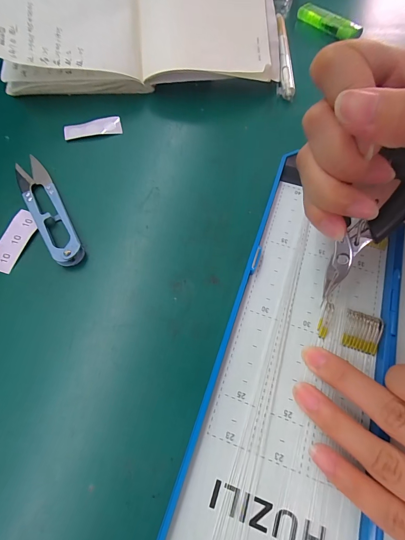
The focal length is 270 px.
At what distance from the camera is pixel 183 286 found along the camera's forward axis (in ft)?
0.582

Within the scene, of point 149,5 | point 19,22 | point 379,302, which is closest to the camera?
point 379,302

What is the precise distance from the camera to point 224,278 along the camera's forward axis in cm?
17.9

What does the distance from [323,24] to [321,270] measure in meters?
0.287

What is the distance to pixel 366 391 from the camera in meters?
0.129

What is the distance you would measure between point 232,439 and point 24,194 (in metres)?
0.208

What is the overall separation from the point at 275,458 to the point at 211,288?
0.096m

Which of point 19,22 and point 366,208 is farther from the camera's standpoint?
point 19,22

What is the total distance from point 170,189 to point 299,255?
0.350 feet

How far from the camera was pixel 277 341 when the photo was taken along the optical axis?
0.522 ft

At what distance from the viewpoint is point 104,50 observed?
0.738 feet

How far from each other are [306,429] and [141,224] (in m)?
0.159

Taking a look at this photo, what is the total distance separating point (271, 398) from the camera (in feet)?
0.481

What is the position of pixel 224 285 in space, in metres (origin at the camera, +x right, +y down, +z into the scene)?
(0.014, 0.010, 0.176)

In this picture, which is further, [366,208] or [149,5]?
[149,5]

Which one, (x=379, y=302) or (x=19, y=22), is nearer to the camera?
(x=379, y=302)

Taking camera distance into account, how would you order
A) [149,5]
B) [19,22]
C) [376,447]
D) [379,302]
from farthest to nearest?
1. [149,5]
2. [19,22]
3. [379,302]
4. [376,447]

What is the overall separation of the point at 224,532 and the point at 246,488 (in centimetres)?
1.9

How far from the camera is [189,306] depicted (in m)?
0.171

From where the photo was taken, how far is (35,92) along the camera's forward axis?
0.805 feet

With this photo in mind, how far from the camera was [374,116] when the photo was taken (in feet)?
0.336

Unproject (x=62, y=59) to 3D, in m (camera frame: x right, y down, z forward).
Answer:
(-0.113, -0.170, 0.221)

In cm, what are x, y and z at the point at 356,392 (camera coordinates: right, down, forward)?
(7.3, 5.8, 13.1)
